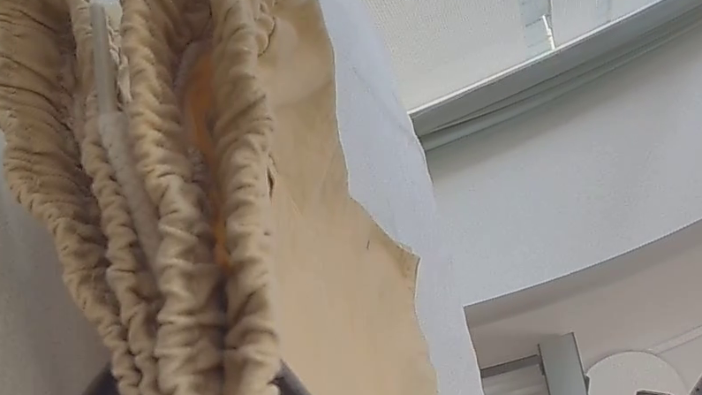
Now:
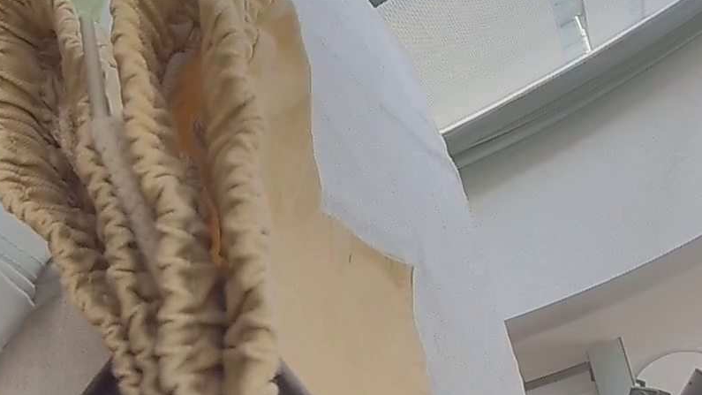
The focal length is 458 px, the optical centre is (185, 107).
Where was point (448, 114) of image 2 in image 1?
[412, 98]
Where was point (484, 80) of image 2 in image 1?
[445, 69]
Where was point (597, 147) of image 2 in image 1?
[555, 143]
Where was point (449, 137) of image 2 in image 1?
[414, 120]
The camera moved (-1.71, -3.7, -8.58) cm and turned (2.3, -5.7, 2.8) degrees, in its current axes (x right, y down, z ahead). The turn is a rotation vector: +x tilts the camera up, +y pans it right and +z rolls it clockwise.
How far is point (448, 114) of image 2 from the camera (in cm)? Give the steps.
Match in image 1: (412, 98)
Lens distortion: too large to triangulate
Depth ≈ 195.3 cm
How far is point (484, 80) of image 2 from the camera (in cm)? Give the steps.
Match in image 1: (445, 69)
Lens distortion: too large to triangulate
Depth ≈ 179.2 cm
